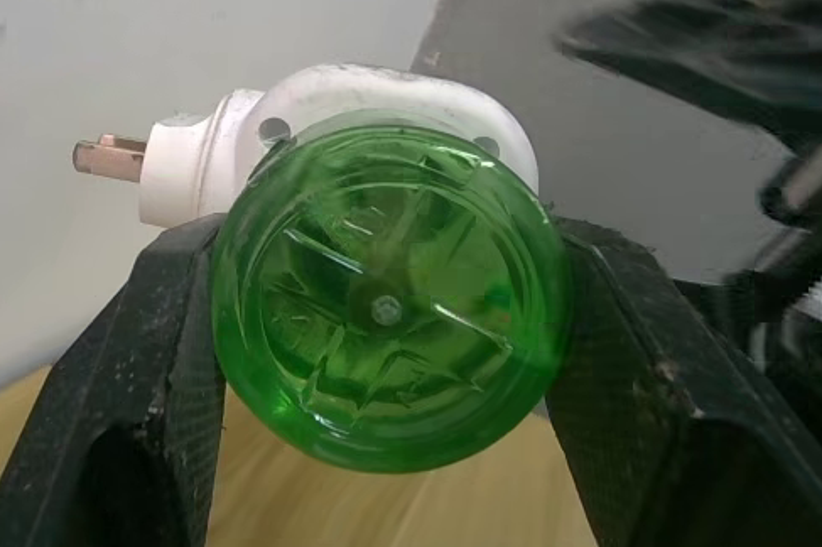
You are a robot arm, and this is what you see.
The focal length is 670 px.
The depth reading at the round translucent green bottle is eight centimetres.
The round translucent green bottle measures four centimetres across.
